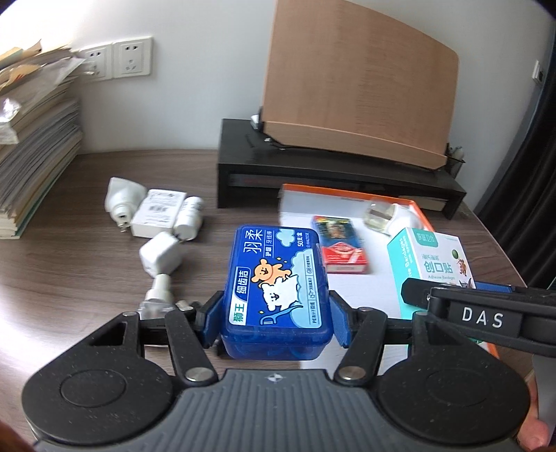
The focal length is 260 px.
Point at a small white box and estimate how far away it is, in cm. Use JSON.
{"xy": [155, 215], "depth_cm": 30.8}
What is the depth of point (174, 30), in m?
0.34
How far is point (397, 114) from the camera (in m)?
0.39
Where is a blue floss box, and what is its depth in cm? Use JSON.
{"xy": [277, 305], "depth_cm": 12.9}
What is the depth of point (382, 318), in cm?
9.2
